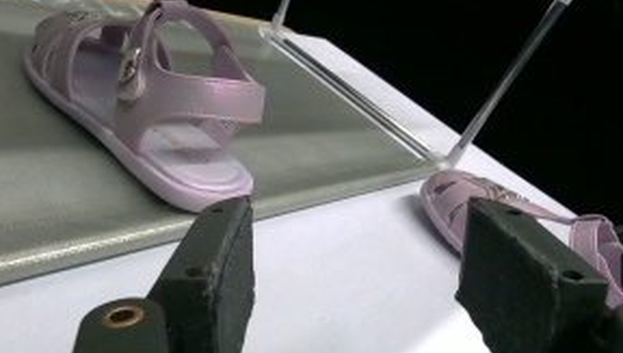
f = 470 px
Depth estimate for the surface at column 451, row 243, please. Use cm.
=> around 31.2 centimeters
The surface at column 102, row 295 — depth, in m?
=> around 0.174 meters
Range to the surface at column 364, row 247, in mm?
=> around 274 millimeters
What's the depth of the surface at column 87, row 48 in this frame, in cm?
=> around 27.6 centimeters
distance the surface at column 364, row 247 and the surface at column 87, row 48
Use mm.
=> around 198 millimeters
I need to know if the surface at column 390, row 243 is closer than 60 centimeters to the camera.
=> yes
